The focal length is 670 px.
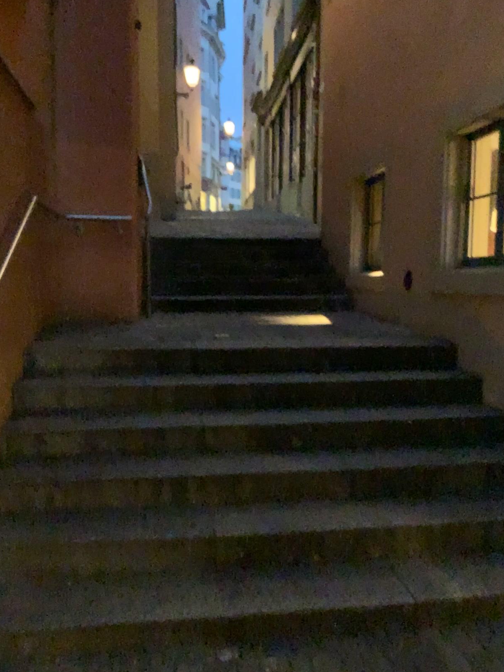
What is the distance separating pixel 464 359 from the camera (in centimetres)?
435

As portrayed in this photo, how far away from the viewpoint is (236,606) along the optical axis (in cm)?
256

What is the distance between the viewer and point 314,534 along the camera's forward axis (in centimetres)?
292

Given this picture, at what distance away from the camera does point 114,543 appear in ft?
9.10

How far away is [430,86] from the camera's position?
4.76 m

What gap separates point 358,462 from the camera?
336 cm

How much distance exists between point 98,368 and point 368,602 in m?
2.14

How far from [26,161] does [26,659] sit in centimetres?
285

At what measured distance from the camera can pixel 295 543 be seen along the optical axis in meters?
2.90

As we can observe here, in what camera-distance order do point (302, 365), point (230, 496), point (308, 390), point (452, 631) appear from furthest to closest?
point (302, 365), point (308, 390), point (230, 496), point (452, 631)

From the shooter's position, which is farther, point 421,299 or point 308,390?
point 421,299

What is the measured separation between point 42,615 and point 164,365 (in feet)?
6.12

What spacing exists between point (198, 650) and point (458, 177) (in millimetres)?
3429

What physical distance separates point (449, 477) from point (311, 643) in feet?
4.08

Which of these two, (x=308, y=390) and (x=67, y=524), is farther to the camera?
(x=308, y=390)

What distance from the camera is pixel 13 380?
3750 millimetres

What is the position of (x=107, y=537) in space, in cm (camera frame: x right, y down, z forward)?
(-61, 85, 282)

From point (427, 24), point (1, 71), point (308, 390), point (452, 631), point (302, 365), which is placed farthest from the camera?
point (427, 24)

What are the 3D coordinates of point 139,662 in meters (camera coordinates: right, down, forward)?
(-0.40, 1.16, 2.37)

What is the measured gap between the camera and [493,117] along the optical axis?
12.9ft

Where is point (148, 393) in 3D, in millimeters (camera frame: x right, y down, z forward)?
(-589, 327, 3809)

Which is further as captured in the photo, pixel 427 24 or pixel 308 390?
pixel 427 24

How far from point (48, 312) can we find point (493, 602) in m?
3.32
